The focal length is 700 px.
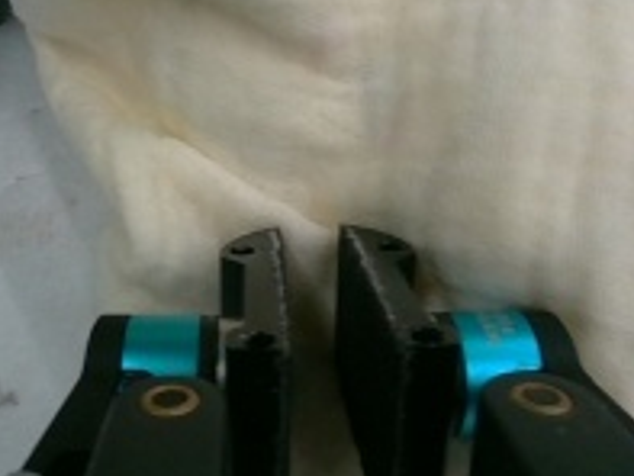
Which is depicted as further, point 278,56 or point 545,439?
point 278,56

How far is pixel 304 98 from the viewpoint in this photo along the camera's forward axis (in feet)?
0.334

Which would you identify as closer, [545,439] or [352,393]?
[545,439]

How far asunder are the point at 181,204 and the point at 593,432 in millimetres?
60

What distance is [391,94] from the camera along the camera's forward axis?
10.1cm

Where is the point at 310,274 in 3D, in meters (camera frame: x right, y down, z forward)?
(-0.001, 0.005, 0.100)

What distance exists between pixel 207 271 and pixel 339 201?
21 mm

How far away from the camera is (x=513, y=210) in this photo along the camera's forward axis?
0.092 metres

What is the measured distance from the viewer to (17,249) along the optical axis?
0.118 m

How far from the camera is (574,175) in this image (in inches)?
3.60

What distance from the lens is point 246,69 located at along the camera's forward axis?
0.102 meters

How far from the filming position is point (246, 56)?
0.102m

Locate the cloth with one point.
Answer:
[458,72]

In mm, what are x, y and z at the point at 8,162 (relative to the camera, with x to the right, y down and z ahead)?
(-58, -14, 127)

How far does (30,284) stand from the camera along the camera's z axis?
0.115m

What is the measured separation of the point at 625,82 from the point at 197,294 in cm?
6.2

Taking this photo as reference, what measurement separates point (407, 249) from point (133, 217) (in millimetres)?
39

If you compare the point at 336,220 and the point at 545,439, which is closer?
the point at 545,439
